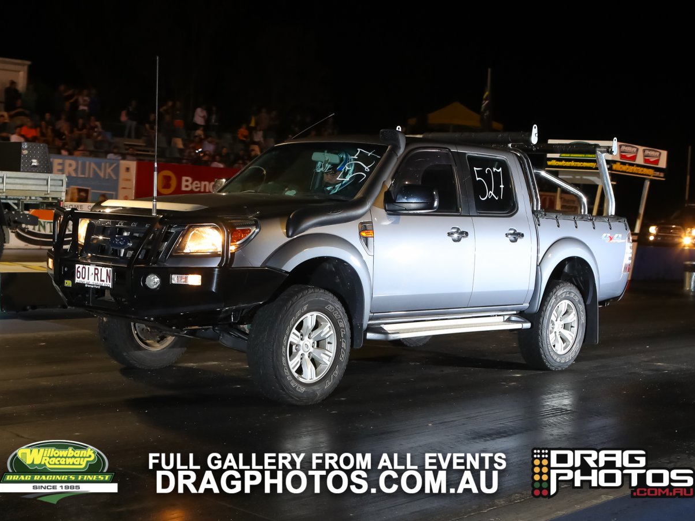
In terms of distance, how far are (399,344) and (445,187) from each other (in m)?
2.73

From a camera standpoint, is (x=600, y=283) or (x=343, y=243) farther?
(x=600, y=283)

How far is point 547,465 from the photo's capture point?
567cm

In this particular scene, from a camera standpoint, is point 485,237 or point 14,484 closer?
point 14,484

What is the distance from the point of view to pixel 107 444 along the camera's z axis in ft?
18.8

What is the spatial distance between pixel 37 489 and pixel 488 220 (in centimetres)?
464

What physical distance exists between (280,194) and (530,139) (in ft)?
8.34

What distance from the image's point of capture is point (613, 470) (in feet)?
18.7

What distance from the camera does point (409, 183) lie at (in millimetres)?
7585

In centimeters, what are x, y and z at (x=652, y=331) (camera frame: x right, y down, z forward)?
(397, 93, 1253)

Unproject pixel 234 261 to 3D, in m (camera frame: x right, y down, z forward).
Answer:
(-0.76, 0.00, 6.44)

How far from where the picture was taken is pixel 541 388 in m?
8.17

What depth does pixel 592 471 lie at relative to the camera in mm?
5657

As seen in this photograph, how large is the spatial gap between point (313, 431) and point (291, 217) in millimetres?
1485

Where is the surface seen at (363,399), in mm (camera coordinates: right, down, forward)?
(124, 1065, 7368)

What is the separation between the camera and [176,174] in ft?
79.9

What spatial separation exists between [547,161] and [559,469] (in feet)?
66.4

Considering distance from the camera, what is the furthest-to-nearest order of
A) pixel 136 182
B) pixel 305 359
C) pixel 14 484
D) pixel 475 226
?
pixel 136 182, pixel 475 226, pixel 305 359, pixel 14 484

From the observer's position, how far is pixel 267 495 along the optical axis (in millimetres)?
4970

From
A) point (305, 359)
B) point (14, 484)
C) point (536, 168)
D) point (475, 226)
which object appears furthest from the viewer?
point (536, 168)

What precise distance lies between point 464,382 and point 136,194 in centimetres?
1634

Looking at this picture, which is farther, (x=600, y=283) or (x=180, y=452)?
(x=600, y=283)

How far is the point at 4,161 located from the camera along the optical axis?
699 inches
